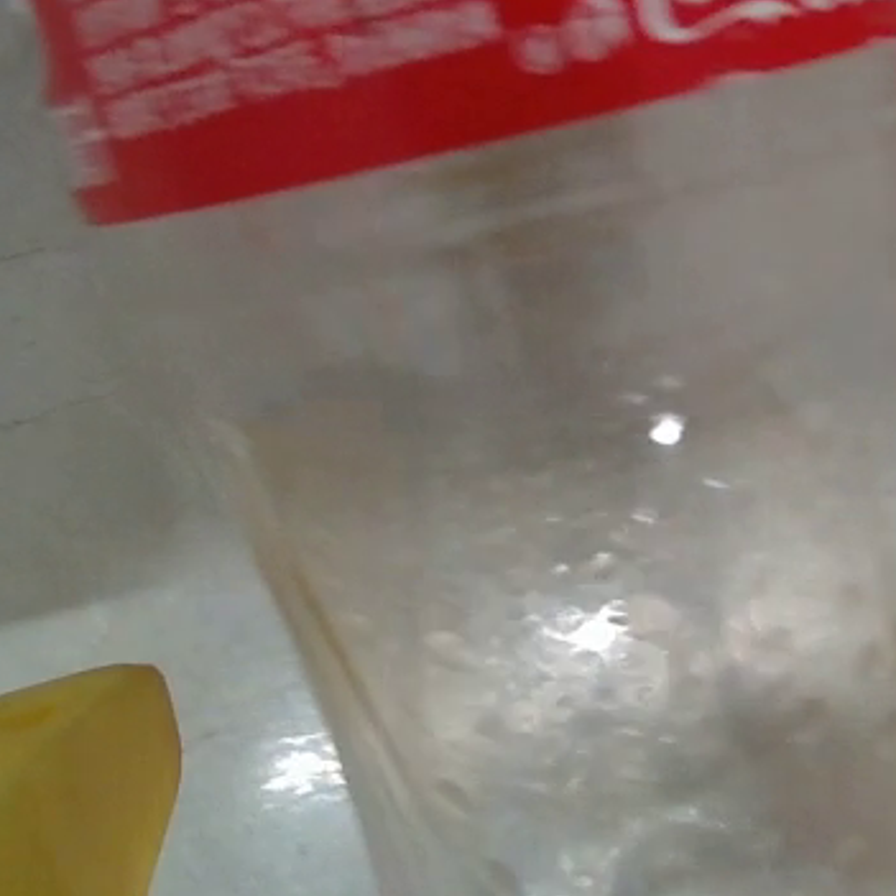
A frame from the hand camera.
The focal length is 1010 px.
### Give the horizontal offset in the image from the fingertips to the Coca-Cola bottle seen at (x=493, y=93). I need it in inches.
I'd say 0.2 inches to the left.

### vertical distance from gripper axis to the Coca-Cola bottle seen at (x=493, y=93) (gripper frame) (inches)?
The Coca-Cola bottle seen at (x=493, y=93) is 2.4 inches up.

